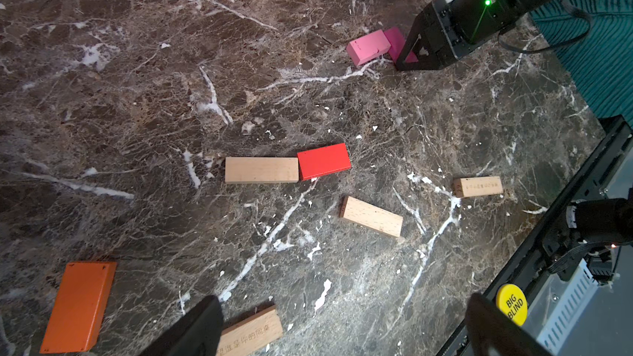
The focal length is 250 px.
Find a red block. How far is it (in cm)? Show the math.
Location: (323, 161)
Edges: (300, 166), (349, 155)
Apparent size = √((349 - 300)² + (166 - 155)²) = 50 px
True size ≈ 6.0 cm
Depth = focal length × true size / apparent size = 250 × 6.0 / 50 = 30.0 cm
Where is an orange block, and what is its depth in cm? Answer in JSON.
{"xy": [79, 306], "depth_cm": 19.8}
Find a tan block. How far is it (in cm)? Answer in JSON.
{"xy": [261, 170], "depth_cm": 26.7}
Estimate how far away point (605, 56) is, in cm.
52.3
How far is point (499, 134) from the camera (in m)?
0.42
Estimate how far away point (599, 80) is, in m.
0.55
